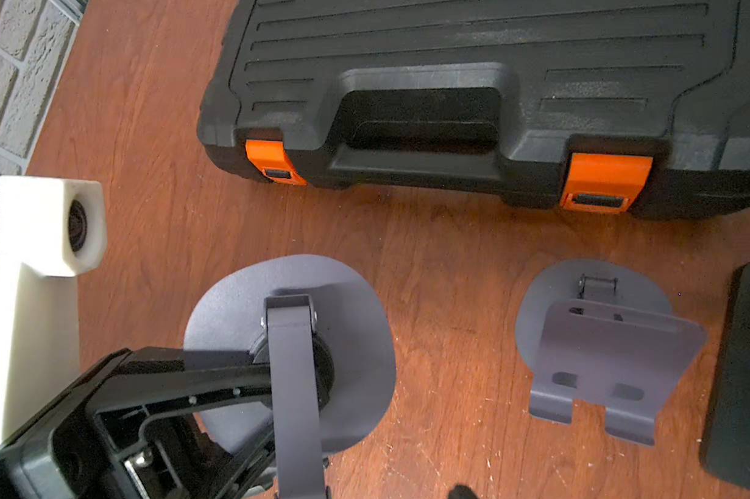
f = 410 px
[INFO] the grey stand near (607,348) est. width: 93 mm.
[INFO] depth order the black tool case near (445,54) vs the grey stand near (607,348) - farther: The black tool case.
